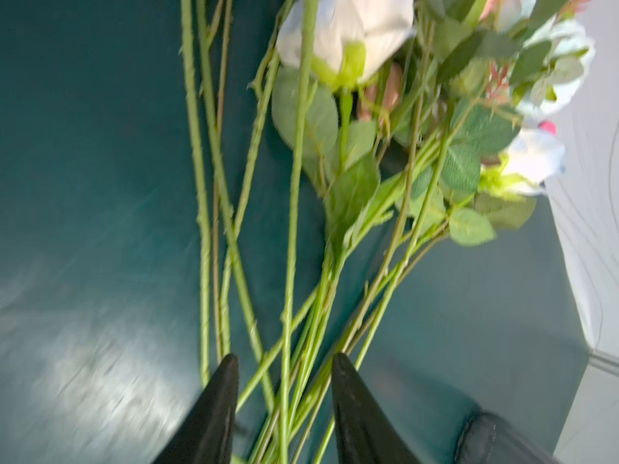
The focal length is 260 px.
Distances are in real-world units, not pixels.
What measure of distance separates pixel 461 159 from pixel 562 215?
385 mm

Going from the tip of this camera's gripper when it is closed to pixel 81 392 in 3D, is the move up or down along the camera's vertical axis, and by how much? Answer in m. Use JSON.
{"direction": "down", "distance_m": 0.035}

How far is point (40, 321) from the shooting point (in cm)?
12.0

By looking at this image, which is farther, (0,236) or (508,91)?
(508,91)

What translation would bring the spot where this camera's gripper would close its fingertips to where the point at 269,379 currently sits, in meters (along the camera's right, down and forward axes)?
(-0.021, 0.055, 0.099)

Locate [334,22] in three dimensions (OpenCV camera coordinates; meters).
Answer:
(0.013, -0.104, 0.136)

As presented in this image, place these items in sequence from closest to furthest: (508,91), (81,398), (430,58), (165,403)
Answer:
1. (81,398)
2. (165,403)
3. (430,58)
4. (508,91)

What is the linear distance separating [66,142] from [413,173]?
21.8cm

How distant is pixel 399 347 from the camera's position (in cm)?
28.1

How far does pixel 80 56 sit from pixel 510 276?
502mm

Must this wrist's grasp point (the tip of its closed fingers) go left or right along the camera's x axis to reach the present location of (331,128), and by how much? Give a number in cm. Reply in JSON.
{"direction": "right", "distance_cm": 2.3}

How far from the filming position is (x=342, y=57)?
0.146 metres

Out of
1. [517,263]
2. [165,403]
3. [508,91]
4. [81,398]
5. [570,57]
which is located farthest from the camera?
[517,263]

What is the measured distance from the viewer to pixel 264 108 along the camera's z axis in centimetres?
16.5

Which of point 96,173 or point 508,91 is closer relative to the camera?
point 96,173

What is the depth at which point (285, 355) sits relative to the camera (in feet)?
0.580

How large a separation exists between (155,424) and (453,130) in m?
0.278

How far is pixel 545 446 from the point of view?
564 millimetres

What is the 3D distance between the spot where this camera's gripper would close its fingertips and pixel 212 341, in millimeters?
94

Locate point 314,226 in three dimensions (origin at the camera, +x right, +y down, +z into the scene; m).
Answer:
(0.003, -0.004, 0.205)

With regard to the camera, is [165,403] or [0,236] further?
[165,403]

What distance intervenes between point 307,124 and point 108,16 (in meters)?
0.117

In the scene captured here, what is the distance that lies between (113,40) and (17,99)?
0.052 metres

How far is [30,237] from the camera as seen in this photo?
0.114 m

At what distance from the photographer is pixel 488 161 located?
222 millimetres

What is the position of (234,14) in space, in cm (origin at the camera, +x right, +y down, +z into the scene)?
(-4.7, -12.6, 15.3)

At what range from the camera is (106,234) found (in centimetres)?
13.1
